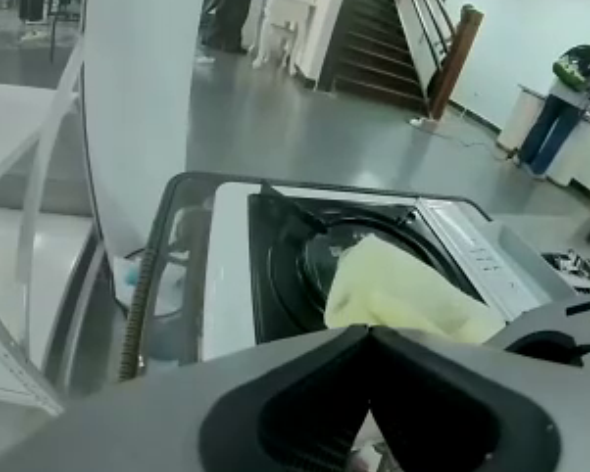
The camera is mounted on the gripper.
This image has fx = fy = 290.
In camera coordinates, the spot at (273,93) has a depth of 2384 millimeters.
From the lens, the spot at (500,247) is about 479 millimeters away.
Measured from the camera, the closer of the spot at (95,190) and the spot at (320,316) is the spot at (320,316).
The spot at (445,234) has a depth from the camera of 333 millimeters.
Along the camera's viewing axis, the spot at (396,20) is 3213 millimeters out.
